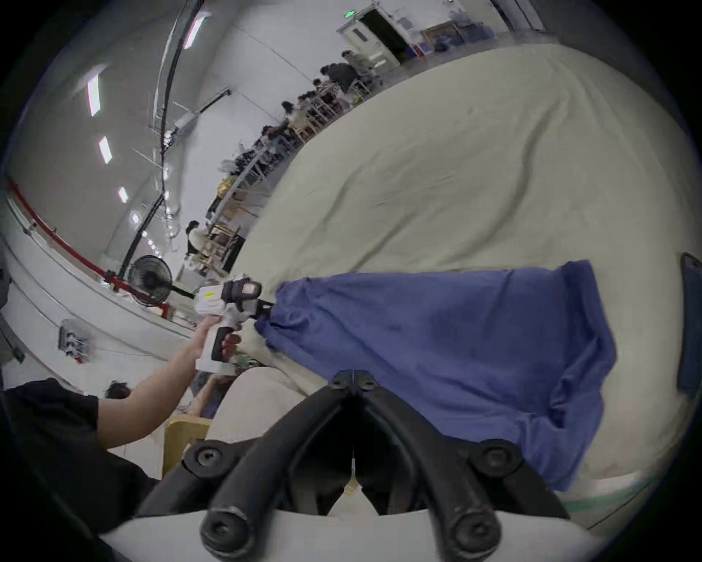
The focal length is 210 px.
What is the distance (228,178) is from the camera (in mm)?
1065

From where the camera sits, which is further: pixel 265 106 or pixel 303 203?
pixel 265 106

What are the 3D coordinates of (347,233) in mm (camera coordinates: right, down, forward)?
(-7, -95, 414)

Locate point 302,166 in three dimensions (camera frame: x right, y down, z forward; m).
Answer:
(-0.273, -0.639, 1.030)

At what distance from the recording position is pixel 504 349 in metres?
0.16

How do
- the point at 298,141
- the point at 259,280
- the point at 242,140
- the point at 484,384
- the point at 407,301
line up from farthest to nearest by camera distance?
the point at 242,140
the point at 298,141
the point at 259,280
the point at 407,301
the point at 484,384

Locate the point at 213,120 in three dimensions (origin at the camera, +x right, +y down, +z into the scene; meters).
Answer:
(-6.287, -7.325, 6.182)

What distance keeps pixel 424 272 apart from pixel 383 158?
364 millimetres

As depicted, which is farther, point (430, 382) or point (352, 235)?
point (352, 235)

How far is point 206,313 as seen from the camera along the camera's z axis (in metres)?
0.37

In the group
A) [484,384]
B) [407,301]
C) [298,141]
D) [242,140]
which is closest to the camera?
[484,384]

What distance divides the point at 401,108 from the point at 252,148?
4.176 ft

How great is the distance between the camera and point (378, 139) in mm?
545

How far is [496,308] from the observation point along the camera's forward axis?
17.5 cm

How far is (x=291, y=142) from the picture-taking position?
497.7 cm

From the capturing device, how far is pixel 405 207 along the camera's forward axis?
0.33 metres

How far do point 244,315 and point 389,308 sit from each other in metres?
0.32

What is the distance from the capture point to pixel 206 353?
325 millimetres

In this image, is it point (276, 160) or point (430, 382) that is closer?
point (430, 382)

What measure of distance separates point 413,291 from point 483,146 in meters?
0.30

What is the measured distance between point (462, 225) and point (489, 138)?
0.693 feet

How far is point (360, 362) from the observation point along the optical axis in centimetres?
25.2

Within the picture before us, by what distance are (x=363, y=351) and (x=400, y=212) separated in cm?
23.1
